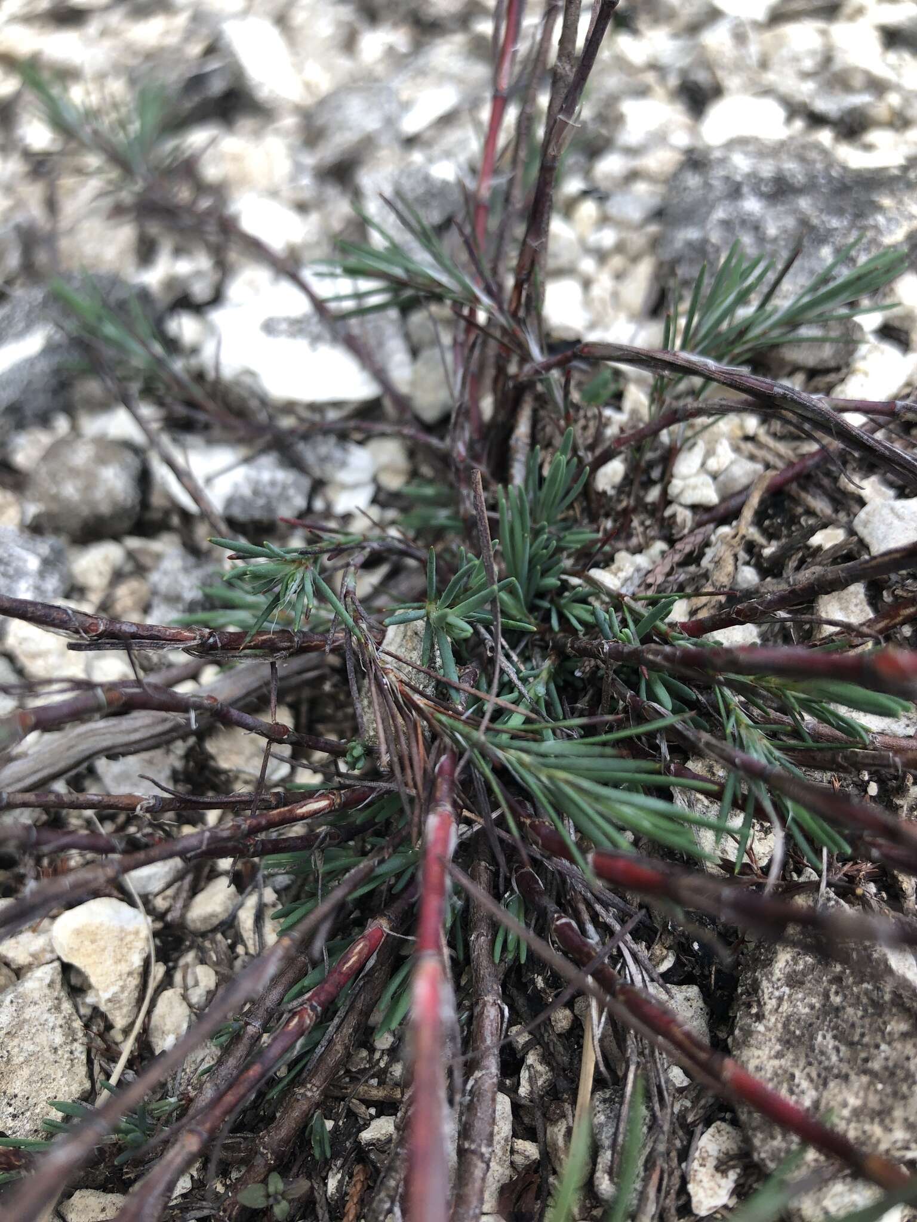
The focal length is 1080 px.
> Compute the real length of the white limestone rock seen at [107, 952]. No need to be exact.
2 centimetres or so.
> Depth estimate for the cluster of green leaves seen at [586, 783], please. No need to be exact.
It's 12 centimetres away.
